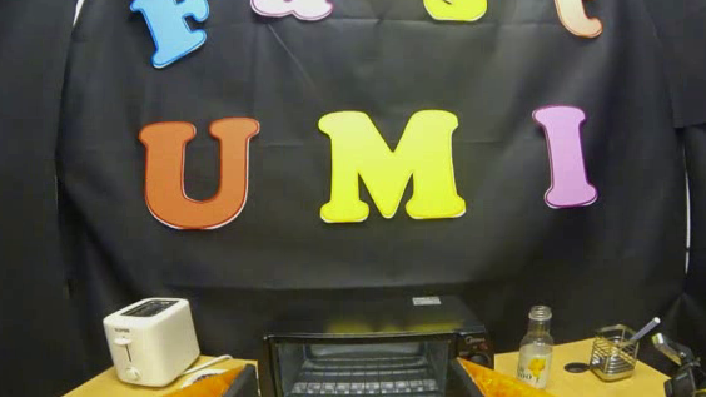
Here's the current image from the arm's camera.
What's the distance to the electric oven at (373, 361) from the camera position (inches)?
Answer:
27.2 in
Is the surface at (79, 190) nearer the camera than the white toaster at (150, 340) is? (yes/no)
Answer:
no
In this image, which is closer: the surface at (485, 361) or the surface at (228, 123)?
Answer:
the surface at (485, 361)
Could you tell me how far apart the surface at (557, 51) and the electric oven at (373, 361) really are (inches)?
Answer:
38.4 in
How far into the scene is the surface at (353, 178), counting from the camera (inches)?
Answer:
35.8 in
Let me check the distance from the white toaster at (150, 340) to the surface at (353, 178). Answer in inches.
Answer:
22.8 in
